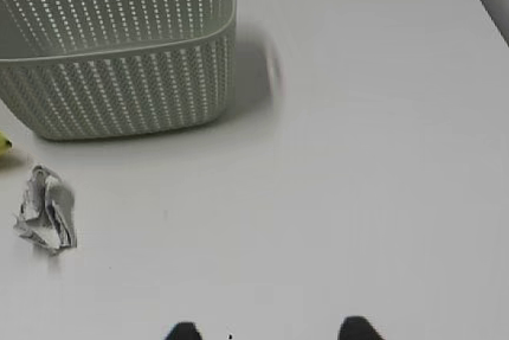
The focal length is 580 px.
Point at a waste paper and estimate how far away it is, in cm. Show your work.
Position in the image: (45, 209)
Edges: (20, 202), (73, 216)
Apparent size = sqrt((73 - 20)**2 + (216 - 202)**2) = 55 px
True size ~ 4.1 cm
Depth = focal length * true size / apparent size = 580 * 4.1 / 55 = 43.2 cm
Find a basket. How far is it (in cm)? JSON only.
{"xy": [108, 53], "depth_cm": 41.5}
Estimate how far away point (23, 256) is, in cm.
42.2
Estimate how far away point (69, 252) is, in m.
0.421
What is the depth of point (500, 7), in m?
0.583
